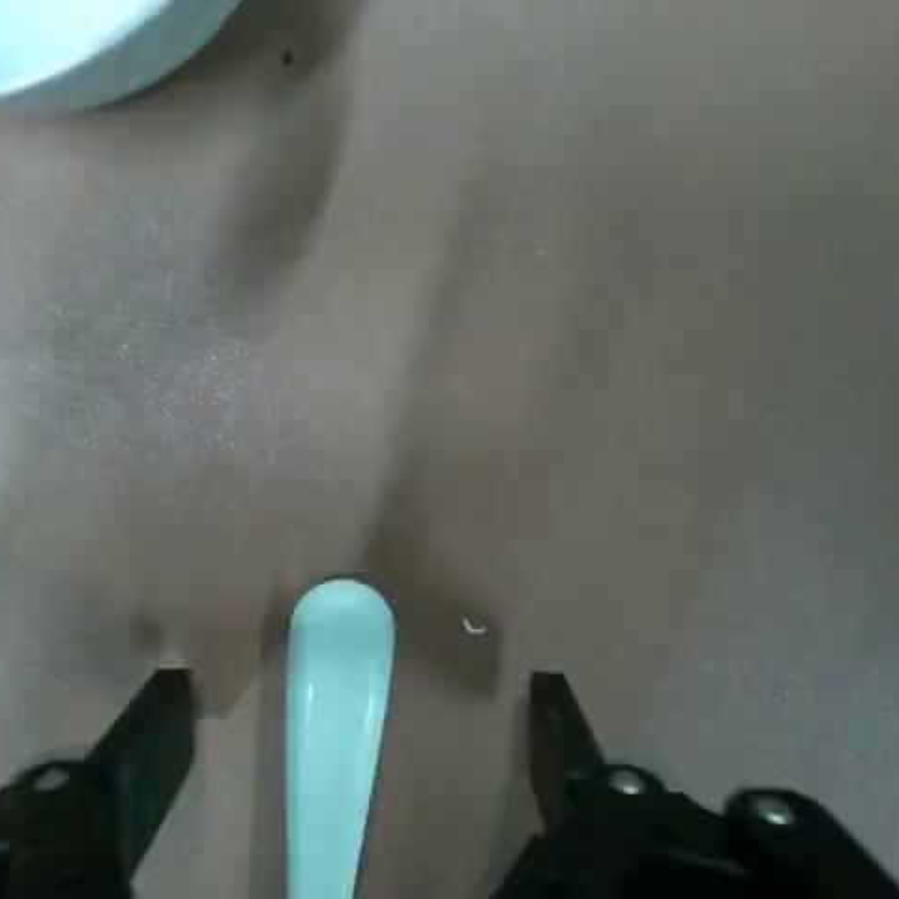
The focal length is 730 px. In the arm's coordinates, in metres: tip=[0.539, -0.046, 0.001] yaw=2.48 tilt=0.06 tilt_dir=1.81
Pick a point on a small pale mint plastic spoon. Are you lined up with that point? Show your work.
Small pale mint plastic spoon: at (339, 722)
Spot straight below the gripper: (363, 695)
Error right in the image ≈ -0.005 m
Error up in the image ≈ -0.002 m
Image right, in the arm's axes = (cos(yaw), sin(yaw)) = (cos(2.48), sin(2.48)) = (-0.789, 0.614)
Image up, in the arm's axes = (-sin(yaw), cos(yaw)) = (-0.614, -0.789)
Move = error right · image right + error up · image up = -0.005 · (-0.789, 0.614) + (-0.002) · (-0.614, -0.789) = (0.005, -0.001) m
New position = tip + move = (0.539, -0.046) + (0.005, -0.001) = (0.544, -0.047) m
Length of the move = √(0.005² + (-0.001)²) = 0.005 m
Lined up (within 0.02 m)? 0.005 < 0.02, so yes
